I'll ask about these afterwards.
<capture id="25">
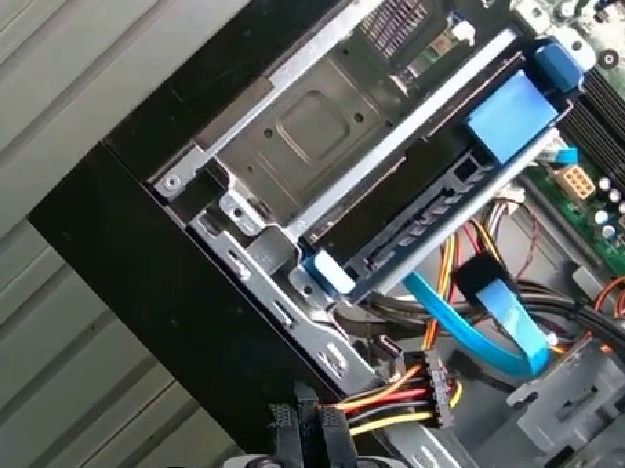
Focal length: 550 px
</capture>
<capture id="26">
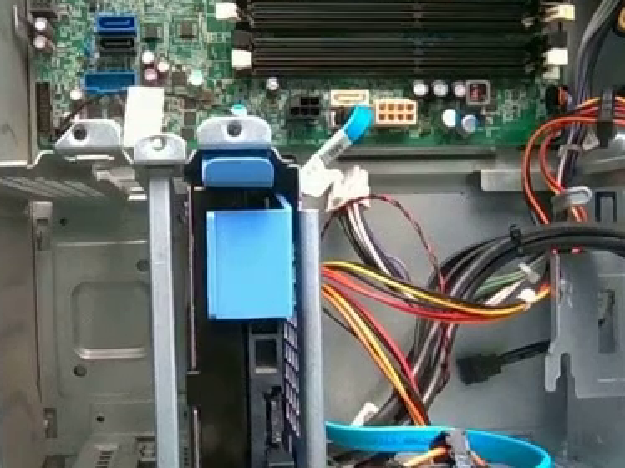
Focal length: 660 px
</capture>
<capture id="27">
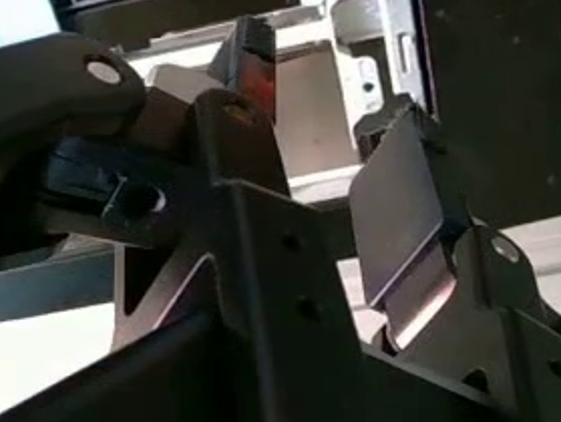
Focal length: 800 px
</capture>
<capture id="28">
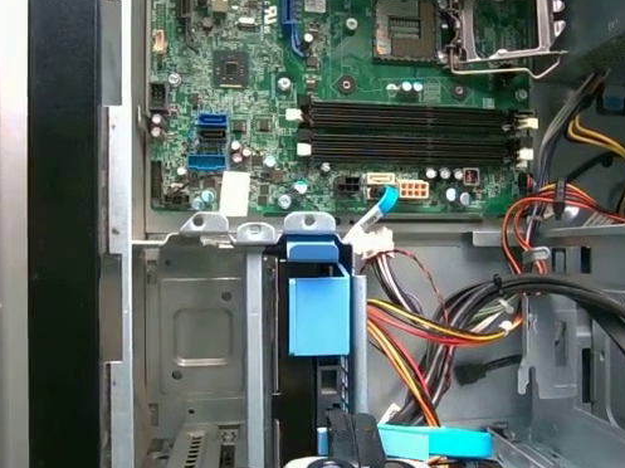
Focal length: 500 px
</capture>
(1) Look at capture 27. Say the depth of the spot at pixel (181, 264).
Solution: Close to 0.099m.
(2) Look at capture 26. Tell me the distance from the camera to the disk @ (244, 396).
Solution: I'd say 0.161m.
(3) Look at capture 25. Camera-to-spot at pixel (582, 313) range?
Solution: 0.301m, roughly.
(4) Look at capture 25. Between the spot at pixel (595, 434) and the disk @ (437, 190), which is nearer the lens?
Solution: I'd say the disk @ (437, 190).
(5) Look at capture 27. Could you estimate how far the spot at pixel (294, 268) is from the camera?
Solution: Somewhere near 0.088m.
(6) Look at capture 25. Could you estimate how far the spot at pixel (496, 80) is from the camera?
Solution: It's about 0.194m away.
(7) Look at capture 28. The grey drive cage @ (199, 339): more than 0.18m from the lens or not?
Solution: Yep
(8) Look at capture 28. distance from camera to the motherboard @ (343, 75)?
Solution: Estimated at 0.312m.
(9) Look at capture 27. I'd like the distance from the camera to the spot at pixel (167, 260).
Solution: It's about 0.111m away.
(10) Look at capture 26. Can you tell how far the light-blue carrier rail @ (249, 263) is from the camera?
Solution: It's roughly 0.157m from the lens.
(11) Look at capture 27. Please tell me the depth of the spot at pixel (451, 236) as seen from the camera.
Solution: Its depth is about 0.129m.
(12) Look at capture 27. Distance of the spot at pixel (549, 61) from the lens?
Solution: 0.201m, roughly.
